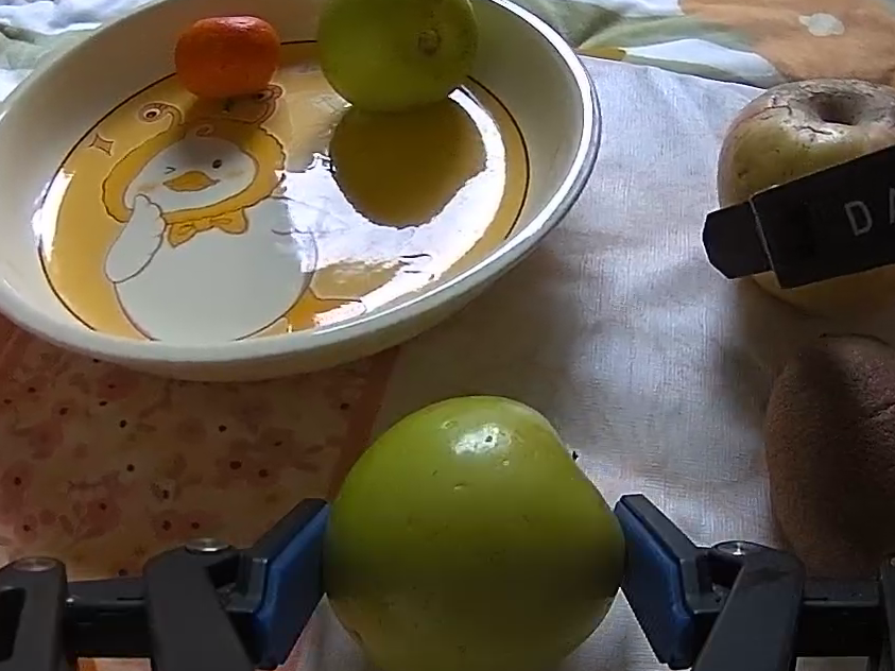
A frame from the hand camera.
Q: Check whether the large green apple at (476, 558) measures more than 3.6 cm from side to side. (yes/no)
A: Yes
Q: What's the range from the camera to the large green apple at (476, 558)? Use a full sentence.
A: The large green apple at (476, 558) is at a depth of 12.0 cm.
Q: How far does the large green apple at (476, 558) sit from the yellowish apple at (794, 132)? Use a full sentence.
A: distance from the yellowish apple at (794, 132) to the large green apple at (476, 558) is roughly 14.8 cm
